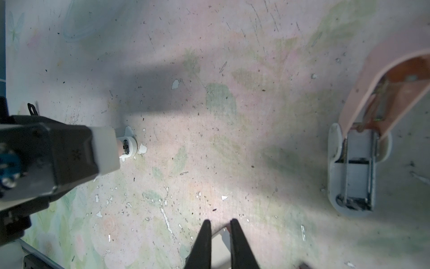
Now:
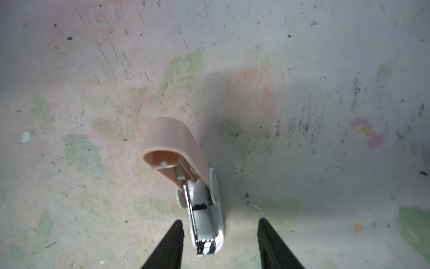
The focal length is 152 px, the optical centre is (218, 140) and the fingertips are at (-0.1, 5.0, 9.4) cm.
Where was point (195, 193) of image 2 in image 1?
[356, 146]
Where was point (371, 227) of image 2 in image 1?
out of view
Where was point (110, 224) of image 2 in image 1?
[236, 166]
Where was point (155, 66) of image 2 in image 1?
[310, 15]
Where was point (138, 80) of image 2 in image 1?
[287, 31]
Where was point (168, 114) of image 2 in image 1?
[316, 65]
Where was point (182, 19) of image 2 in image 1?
out of view
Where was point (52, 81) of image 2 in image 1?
[202, 36]
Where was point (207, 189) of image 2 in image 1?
[377, 143]
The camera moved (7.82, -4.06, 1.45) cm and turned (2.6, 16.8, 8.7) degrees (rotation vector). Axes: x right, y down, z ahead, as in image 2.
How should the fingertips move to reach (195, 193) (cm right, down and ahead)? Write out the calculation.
Same point in image 1: (356, 146)
Lens distortion: small
With the camera's turn undone = (356, 146) rotated by (-2.6, -16.8, -8.7) degrees = (290, 137)
Disparity in x = 290 - 195 = 95 px
Pixels from centre = 290 - 218 = 72 px
Depth = (focal length · move right - pixels from centre · move ahead) / disparity = (152 · 7.82 - 72 · 1.45) / 95 = (1188.64 - 104.4) / 95 = 1084.24 / 95 = 11.4 cm
Right of the camera ≈ -1.7 cm
Down from the camera ≈ 3.8 cm
Offset = (right, down, depth) - fingertips = (-1.7, 3.8, 11.4) - (-0.1, 5.0, 9.4) = (-1.6, -1.2, 2.0) cm
Would the fingertips close on that exact spot? no
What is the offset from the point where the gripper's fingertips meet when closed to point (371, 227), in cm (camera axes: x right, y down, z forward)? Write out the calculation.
Same point in image 1: out of view, so can't triangulate
Depth ≈ 11.9 cm
Right of the camera ≈ 12.1 cm
Down from the camera ≈ 6.4 cm
Offset = (right, down, depth) - fingertips = (12.1, 6.4, 11.9) - (-0.1, 5.0, 9.4) = (12.2, 1.4, 2.5) cm
Would the fingertips close on that exact spot? no
